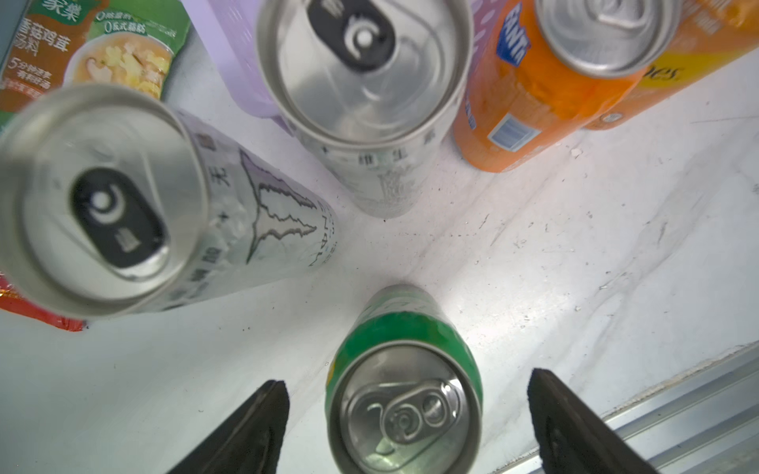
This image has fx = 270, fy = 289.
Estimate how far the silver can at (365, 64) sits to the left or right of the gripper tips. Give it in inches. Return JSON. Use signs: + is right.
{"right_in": -0.3}
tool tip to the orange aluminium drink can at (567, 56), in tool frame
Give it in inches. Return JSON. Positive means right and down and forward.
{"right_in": 2.4, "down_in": -3.9, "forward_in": 1.9}
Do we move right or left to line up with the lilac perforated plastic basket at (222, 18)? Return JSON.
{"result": "left"}
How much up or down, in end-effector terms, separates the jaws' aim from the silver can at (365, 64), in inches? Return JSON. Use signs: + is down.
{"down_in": -3.7}
